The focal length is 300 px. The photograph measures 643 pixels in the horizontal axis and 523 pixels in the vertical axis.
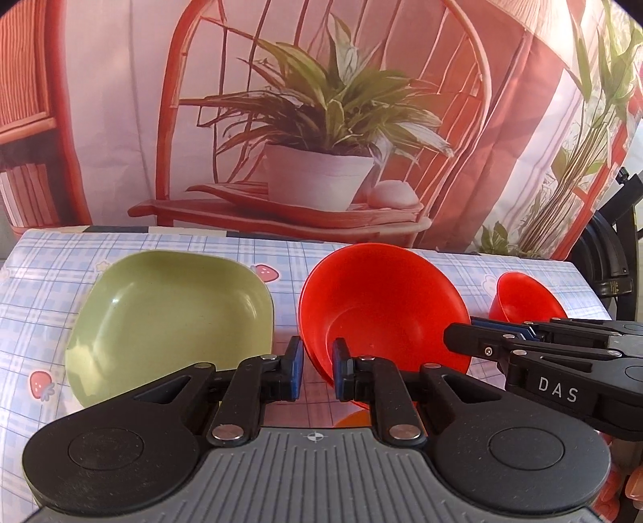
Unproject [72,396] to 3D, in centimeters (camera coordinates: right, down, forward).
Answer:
(-18.3, 9.4, 15.6)

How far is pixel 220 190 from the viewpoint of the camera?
1.231 ft

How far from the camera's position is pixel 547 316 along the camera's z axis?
27.3 cm

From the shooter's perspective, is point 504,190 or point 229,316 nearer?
point 229,316

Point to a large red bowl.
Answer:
[381,305]

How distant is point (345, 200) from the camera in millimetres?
412

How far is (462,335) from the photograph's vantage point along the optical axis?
0.17 meters

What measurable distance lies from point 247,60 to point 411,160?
254 mm

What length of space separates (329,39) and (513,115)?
297 millimetres

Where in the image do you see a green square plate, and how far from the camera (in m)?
[168,318], 0.222 m

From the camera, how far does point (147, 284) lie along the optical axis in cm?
22.6

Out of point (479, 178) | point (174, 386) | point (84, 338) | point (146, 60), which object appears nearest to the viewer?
point (174, 386)

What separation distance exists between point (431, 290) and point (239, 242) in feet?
0.66

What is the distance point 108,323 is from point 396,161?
38.6 centimetres

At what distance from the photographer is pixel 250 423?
0.06m

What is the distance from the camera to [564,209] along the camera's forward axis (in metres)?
0.49

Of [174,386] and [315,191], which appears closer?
[174,386]

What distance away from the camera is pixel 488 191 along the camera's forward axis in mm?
452

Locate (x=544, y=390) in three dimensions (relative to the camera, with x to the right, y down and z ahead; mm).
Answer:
(98, 51, 93)
